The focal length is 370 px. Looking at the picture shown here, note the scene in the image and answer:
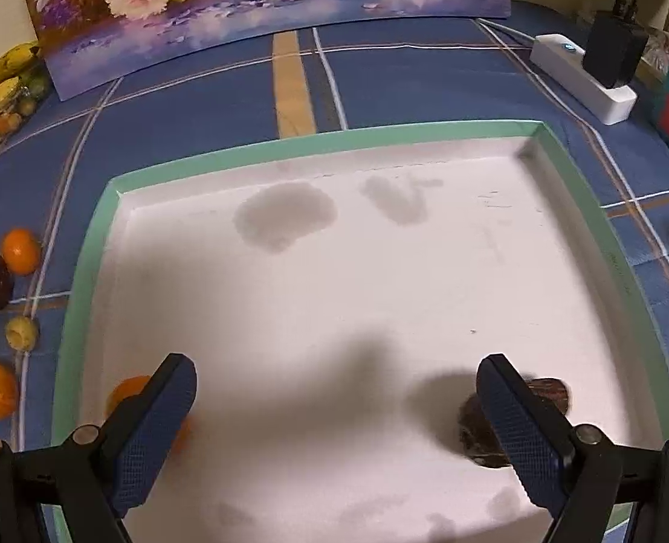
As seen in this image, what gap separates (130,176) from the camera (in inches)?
8.09

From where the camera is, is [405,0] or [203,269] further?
[405,0]

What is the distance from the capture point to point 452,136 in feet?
0.695

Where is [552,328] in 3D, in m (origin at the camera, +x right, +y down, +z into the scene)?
(0.112, 0.031, 0.165)

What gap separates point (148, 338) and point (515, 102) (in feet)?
1.028

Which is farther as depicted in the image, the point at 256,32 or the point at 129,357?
the point at 256,32

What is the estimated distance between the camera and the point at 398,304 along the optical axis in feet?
0.592

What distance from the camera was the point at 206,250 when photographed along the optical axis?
20.5 cm

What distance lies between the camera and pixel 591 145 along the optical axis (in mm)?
225

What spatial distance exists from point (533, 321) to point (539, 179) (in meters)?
0.103

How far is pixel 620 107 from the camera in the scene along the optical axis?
0.762 ft

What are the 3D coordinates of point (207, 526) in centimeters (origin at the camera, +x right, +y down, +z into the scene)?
(-5.7, 11.7, 13.3)

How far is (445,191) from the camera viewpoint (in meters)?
0.214

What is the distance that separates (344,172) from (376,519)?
0.192 metres

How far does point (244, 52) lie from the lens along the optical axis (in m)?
0.326

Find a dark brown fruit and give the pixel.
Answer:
(547, 394)

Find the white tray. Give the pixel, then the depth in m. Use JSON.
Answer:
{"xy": [323, 143], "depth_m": 0.209}

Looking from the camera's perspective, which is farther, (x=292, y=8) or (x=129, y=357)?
(x=292, y=8)

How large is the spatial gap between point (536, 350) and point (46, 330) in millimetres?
290

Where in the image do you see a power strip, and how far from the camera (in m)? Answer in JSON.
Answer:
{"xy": [583, 83], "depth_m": 0.249}
